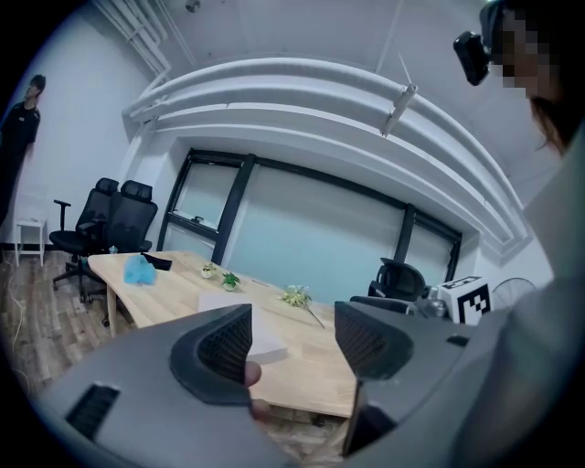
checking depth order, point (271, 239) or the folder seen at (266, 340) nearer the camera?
the folder seen at (266, 340)
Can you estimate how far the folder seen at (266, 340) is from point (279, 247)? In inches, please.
37.8 inches
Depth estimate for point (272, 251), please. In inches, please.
50.7 inches
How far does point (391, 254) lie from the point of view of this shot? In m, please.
1.169 metres
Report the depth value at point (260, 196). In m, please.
1.327 metres
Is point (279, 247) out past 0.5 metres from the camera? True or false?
true
